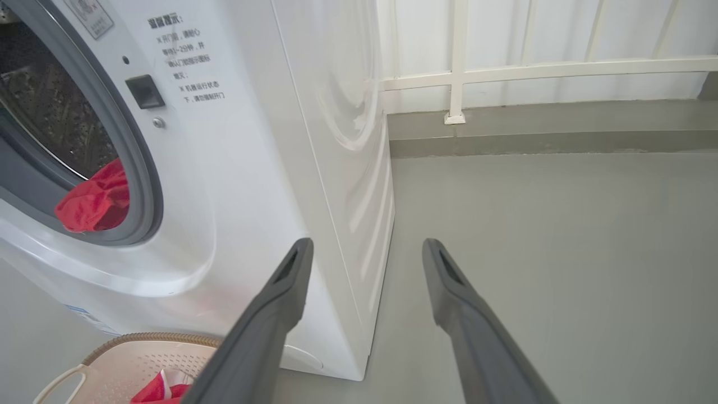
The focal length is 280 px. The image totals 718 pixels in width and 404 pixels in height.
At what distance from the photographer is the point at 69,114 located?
0.49m

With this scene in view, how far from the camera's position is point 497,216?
29.47 inches

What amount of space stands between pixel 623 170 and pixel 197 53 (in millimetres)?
1122

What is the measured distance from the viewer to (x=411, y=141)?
103.9cm

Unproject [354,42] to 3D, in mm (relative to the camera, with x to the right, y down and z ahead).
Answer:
(-7, -246, 366)

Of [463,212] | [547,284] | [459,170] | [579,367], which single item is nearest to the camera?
[579,367]

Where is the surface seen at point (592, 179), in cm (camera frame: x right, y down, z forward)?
(70.1, -14.1, 80.9)

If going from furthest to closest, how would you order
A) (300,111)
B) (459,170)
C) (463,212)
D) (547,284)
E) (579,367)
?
(459,170) > (463,212) > (547,284) > (579,367) > (300,111)

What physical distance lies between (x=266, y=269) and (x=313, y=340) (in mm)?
152

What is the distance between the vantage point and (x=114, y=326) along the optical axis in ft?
1.78

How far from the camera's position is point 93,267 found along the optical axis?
16.27 inches

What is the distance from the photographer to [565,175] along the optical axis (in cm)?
84.3

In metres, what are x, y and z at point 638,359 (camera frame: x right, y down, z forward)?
(0.460, 0.221, 0.431)

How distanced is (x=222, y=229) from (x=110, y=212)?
215 mm

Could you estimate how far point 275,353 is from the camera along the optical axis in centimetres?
7.1

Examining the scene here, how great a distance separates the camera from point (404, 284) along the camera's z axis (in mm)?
626

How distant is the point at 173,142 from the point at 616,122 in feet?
4.15

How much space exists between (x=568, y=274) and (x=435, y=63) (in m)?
0.87

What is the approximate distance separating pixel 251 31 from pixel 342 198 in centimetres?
19.4

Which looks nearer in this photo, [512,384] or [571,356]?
[512,384]

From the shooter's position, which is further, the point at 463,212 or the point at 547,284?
the point at 463,212

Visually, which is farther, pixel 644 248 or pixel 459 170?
pixel 459 170

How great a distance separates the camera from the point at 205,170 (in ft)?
0.70
